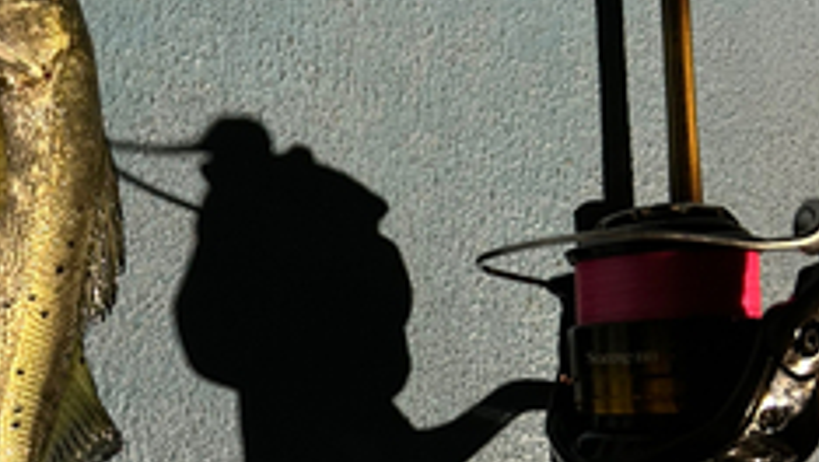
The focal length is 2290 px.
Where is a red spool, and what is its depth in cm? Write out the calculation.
Position in the image: (666, 285)
Opposite edges: (575, 292), (757, 281)
Span in pixels = √((757 − 575)² + (292 − 281)²) = 182 px
True span ≈ 4.6 cm
Depth = focal length × true span ÷ span in pixels = 2290 × 4.6 ÷ 182 = 57.9 cm
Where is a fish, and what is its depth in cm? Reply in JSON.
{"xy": [5, 292], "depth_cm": 56.3}
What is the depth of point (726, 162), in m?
0.688
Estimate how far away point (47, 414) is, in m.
0.576
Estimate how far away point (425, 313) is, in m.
0.647
